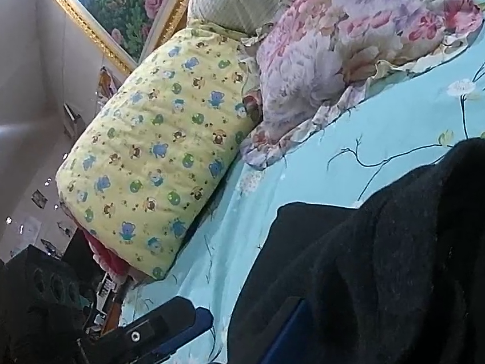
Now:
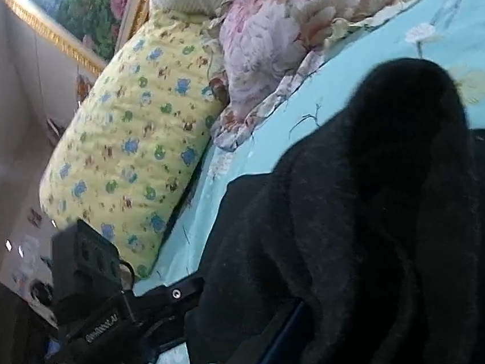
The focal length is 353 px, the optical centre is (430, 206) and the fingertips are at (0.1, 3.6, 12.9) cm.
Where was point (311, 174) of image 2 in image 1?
[400, 217]
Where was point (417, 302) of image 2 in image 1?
[467, 323]
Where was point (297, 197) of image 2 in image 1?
[383, 232]
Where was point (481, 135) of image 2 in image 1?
out of view
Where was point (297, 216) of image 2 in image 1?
[379, 246]
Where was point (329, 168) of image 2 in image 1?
[420, 216]
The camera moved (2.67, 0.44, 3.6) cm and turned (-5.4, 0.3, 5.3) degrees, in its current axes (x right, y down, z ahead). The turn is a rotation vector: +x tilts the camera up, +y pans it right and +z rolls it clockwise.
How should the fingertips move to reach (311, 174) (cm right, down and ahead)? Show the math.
Match in image 1: (400, 217)
Lens distortion: small
With the camera's turn undone = (400, 217) rotated by (5.4, -0.3, -5.3) degrees = (398, 187)
Disparity in x = 398 - 311 = 87 px
Pixels from centre = 398 - 430 = -32 px
Depth = (focal length * move right - pixels from centre * move ahead) / disparity = (353 * 2.67 - (-32) * 3.6) / 87 = (942.51 - (-115.2)) / 87 = 1057.71 / 87 = 12.2 cm
Right of the camera ≈ -4.3 cm
Down from the camera ≈ -1.2 cm
From the fingertips = (right, down, depth) - fingertips = (-4.3, -1.2, 12.2) - (0.1, 3.6, 12.9) = (-4.4, -4.8, -0.7) cm
Between the fingers? no
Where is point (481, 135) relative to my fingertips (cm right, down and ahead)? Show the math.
Match in image 1: out of view, so can't triangulate
Depth by eye ≈ 15.7 cm
Right of the camera = (x - centre x) * depth / focal length = (481 - 430) * 15.7 / 353 = 2.3 cm
Down from the camera = (y - centre y) * depth / focal length = (135 - 206) * 15.7 / 353 = -3.2 cm
From the fingertips = (right, down, depth) - fingertips = (2.3, -3.2, 15.7) - (0.1, 3.6, 12.9) = (2.2, -6.8, 2.8) cm
Between the fingers? no
